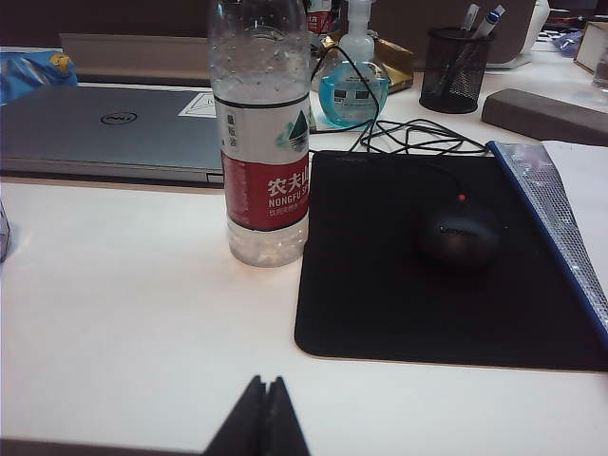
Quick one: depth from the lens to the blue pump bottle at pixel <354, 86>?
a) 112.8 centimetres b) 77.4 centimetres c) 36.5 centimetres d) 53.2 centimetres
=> d
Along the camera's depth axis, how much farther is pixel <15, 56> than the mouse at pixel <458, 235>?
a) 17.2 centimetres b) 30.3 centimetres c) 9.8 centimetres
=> b
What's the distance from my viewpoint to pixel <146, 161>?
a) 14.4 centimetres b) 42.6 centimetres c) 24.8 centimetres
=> b
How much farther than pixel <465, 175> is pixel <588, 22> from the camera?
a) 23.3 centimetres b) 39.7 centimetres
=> b
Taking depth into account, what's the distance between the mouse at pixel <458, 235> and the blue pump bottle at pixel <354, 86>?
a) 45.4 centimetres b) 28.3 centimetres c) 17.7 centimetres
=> b
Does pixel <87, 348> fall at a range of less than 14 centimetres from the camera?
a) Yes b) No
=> b
